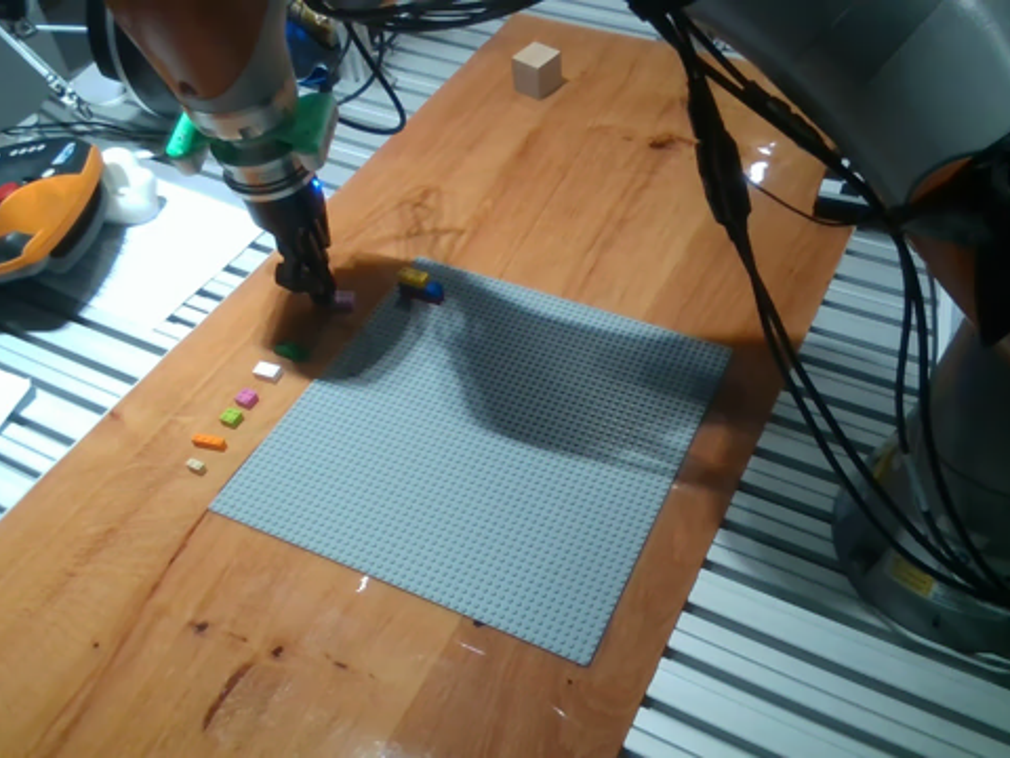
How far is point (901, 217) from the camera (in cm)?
54.3
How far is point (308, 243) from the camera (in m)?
0.975
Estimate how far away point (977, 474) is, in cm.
67.0
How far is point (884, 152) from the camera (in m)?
0.532
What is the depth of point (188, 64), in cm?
75.7
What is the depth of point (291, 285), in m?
0.974
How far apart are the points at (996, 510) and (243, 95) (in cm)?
66.2
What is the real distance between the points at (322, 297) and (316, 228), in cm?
7.9
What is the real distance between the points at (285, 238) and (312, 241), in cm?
3.3
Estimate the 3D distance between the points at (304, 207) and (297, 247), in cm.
4.6
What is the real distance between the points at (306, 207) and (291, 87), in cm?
12.7
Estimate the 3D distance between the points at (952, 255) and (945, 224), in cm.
1.8
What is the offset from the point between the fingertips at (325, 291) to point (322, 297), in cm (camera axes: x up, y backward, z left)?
-0.9, 2.7, -0.4
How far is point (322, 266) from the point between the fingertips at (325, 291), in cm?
3.0
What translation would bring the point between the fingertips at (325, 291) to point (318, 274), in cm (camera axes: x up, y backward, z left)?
1.3, 5.5, -0.6
